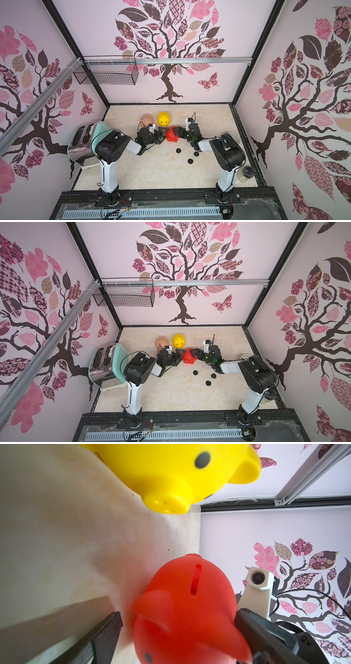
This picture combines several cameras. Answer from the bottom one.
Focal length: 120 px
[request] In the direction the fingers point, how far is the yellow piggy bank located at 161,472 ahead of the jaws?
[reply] ~0.009 meters
